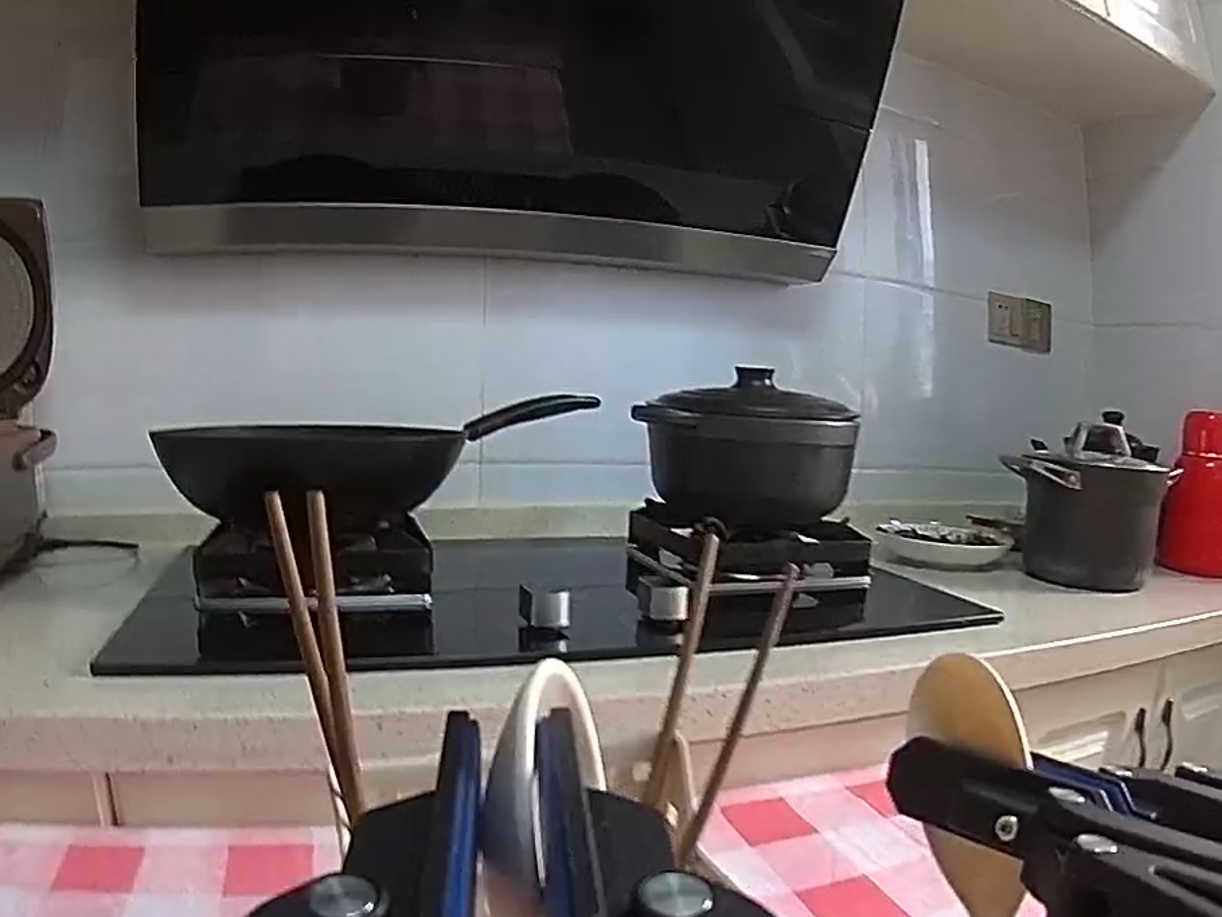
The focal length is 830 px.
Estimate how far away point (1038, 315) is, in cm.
128.5
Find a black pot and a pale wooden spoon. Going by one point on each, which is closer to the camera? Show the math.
Black pot: at (749, 453), depth ≈ 78.2 cm
Pale wooden spoon: at (965, 707), depth ≈ 16.5 cm
Depths: 16.5 < 78.2
Closer to the camera: pale wooden spoon
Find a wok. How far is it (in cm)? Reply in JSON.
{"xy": [375, 471], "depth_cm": 70.1}
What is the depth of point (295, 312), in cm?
102.1
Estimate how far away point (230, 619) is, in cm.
67.0
